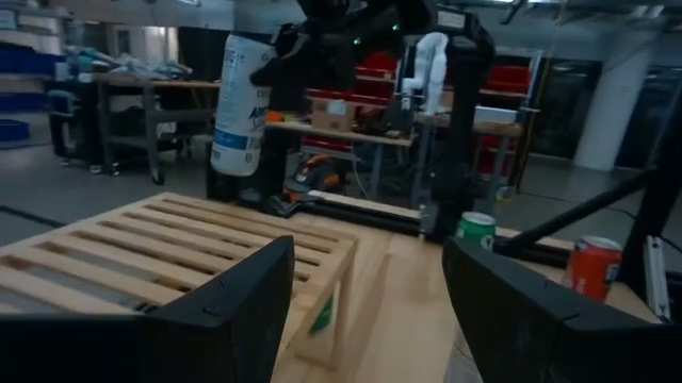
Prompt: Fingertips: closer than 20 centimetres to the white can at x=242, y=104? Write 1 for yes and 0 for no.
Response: 0

